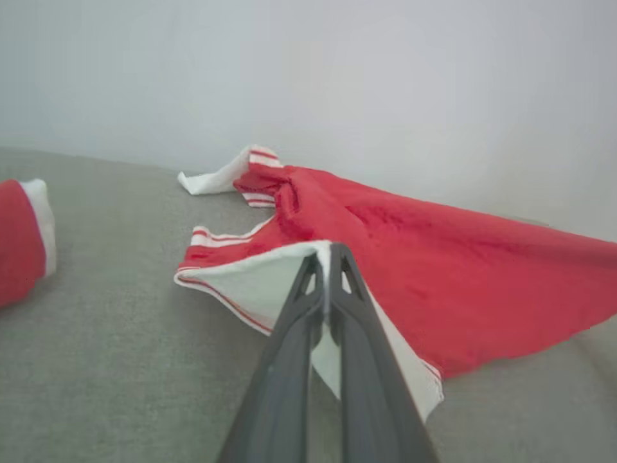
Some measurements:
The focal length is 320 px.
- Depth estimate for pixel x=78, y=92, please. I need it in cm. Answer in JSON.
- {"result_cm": 43.7}
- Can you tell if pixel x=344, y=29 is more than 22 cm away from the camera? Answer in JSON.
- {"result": true}
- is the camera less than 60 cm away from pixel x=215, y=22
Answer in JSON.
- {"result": true}
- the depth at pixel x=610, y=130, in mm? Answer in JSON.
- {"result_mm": 693}
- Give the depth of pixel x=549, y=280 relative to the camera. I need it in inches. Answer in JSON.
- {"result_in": 11.1}
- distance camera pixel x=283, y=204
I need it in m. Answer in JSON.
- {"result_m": 0.295}
